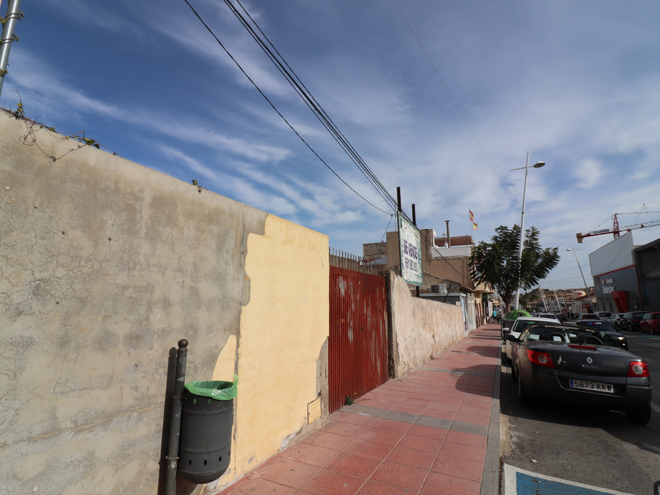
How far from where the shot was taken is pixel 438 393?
23.6ft

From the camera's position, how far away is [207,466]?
275 cm

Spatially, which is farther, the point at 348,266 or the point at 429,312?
the point at 429,312

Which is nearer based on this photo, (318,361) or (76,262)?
(76,262)

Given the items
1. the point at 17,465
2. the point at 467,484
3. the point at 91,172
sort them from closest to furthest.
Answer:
the point at 17,465 < the point at 91,172 < the point at 467,484

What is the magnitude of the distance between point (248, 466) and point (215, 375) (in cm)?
112

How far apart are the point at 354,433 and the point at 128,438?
305 cm

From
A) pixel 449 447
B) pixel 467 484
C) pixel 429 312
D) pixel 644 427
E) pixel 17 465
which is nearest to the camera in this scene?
pixel 17 465

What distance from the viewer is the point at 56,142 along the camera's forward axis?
229cm

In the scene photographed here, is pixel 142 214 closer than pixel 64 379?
No

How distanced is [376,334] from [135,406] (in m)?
5.48

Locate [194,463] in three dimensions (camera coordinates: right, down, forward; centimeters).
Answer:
(-103, 165, 272)

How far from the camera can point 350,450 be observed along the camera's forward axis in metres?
4.22

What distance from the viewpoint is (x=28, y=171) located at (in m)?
2.15

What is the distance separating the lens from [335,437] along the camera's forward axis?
463 centimetres

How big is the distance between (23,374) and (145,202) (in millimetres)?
1335

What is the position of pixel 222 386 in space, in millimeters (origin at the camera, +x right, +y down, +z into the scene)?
(-927, 1207, 3100)

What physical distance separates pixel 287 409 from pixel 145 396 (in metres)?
1.98

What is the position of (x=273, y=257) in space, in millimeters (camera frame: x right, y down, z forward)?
(-647, 120, 4135)

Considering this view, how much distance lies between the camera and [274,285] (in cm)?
411

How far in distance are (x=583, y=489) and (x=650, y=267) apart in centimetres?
4523

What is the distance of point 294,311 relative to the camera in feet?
14.7

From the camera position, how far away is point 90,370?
2.37 meters
